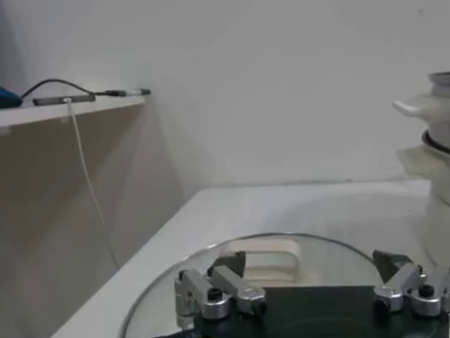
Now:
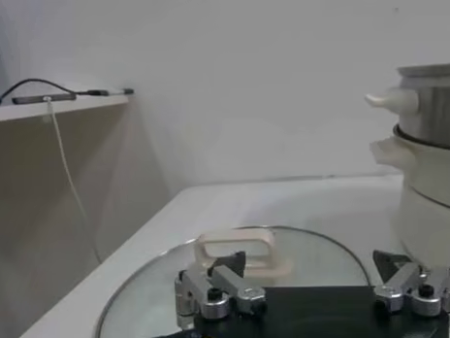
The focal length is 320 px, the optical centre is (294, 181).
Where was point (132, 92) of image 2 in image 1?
[149, 93]
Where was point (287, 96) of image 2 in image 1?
[306, 99]
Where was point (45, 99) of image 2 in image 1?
[65, 101]
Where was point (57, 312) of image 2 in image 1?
[78, 320]
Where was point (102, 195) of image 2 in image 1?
[116, 195]
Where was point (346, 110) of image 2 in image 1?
[366, 114]
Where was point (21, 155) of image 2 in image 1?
[38, 154]
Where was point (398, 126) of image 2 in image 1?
[427, 134]
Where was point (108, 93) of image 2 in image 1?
[125, 94]
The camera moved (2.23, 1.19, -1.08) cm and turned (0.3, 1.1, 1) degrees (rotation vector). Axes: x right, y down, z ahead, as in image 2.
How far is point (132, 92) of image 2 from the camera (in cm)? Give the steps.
Match in image 1: (149, 93)
Lens distortion: small
With the camera's turn undone = (149, 93) rotated by (-0.3, -1.1, -1) degrees = (140, 97)
Parallax in x = 140 - 132 = 8 px, too small to triangulate
Depth ≈ 66.8 cm
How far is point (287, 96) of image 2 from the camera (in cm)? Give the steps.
Match in image 1: (306, 99)
Lens distortion: small
With the camera's turn undone = (306, 99) rotated by (-0.3, -1.1, -1) degrees = (298, 101)
Parallax in x = 298 - 287 = 11 px
Pixels from centre = 298 - 294 = 4 px
Depth = (focal length × move right - pixels from centre × move ahead) / parallax = (320 × 2.23 - 4 × (-1.08)) / 11 = (713.6 - (-4.32)) / 11 = 717.92 / 11 = 65.3 cm
